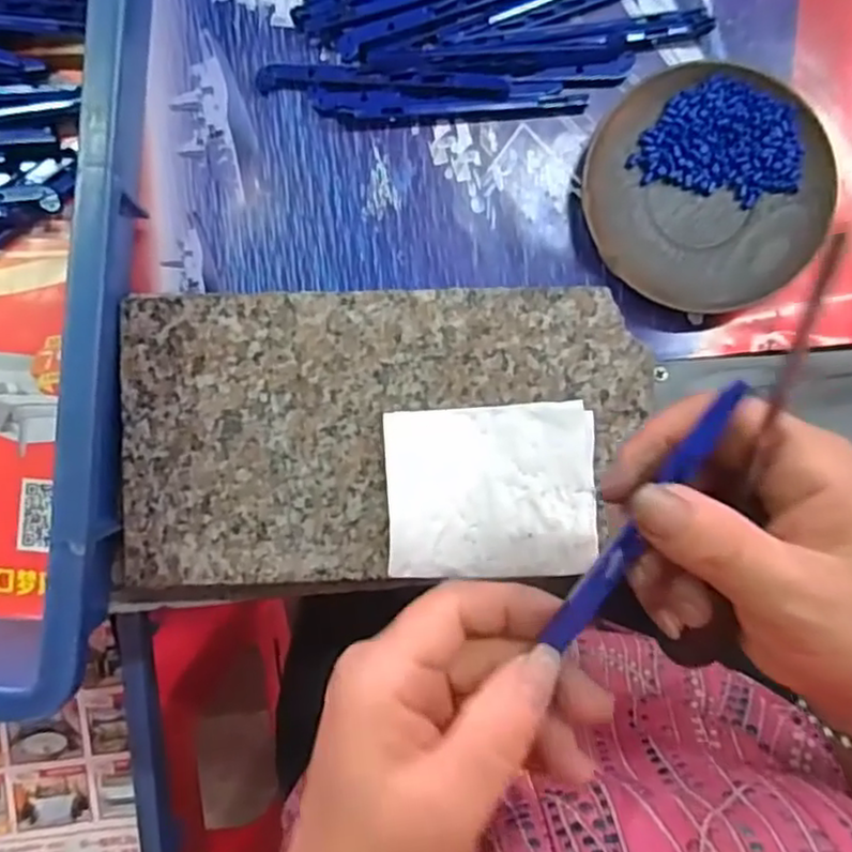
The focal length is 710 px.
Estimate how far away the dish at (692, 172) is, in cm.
34.1
